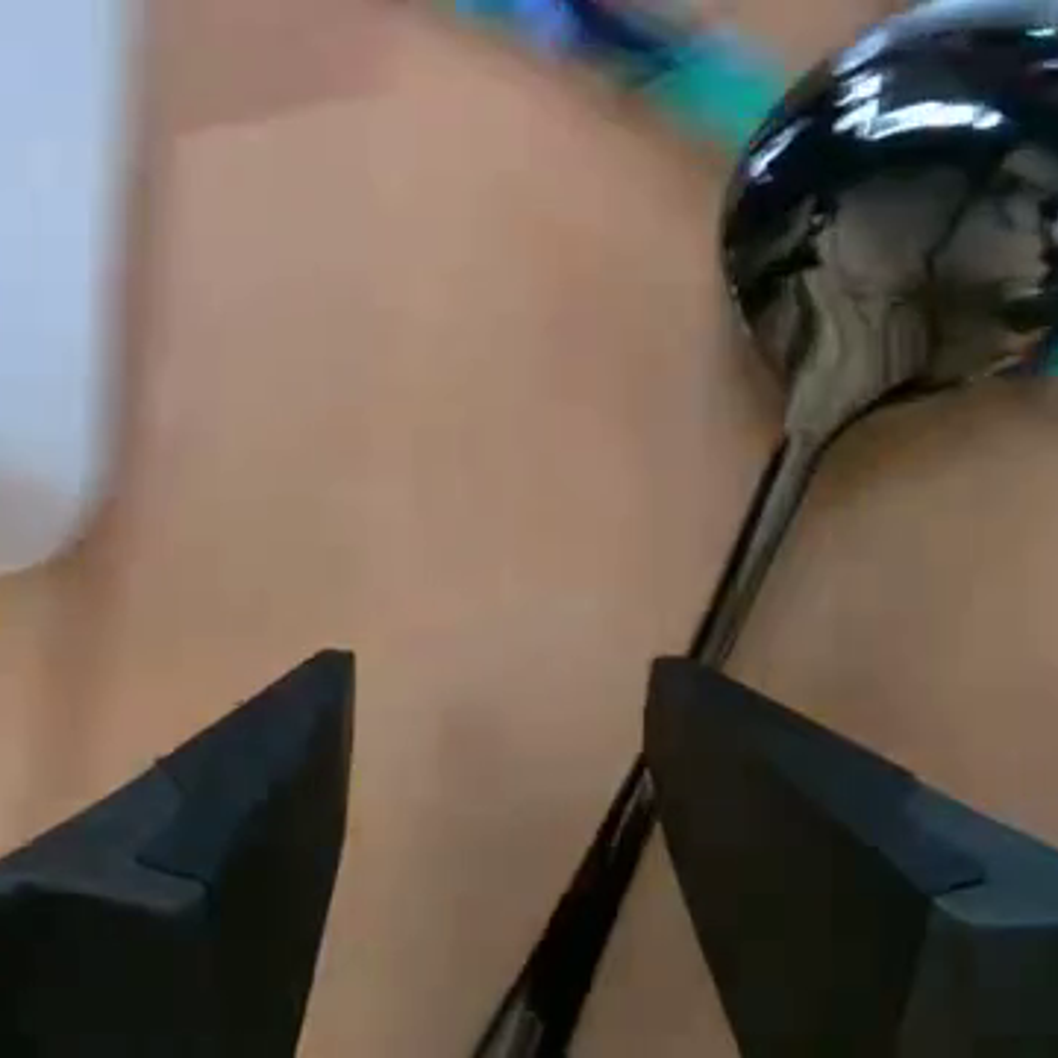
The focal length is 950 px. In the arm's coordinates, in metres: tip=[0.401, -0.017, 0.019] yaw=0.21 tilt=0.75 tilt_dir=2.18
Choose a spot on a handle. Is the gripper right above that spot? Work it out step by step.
Handle: pixel (627, 853)
Going straight down, the gripper lands at: (540, 723)
Offset right in the image ~ 0.010 m
Offset up in the image ~ -0.016 m
Image right, in the arm's axes = (cos(yaw), sin(yaw)) = (cos(0.21), sin(0.21)) = (0.978, 0.208)
Image up, in the arm's axes = (-sin(yaw), cos(yaw)) = (-0.208, 0.978)
Move = offset right * image right + offset up * image up = 0.010 * (0.978, 0.208) + (-0.016) * (-0.208, 0.978) = (0.013, -0.014) m
Goal = tip + move = (0.401, -0.017) + (0.013, -0.014) = (0.414, -0.031) m
Length of the move = sqrt(0.013**2 + (-0.014)**2) = 0.019 m
Lined up (within 0.02 m)? 0.019 < 0.02, so yes
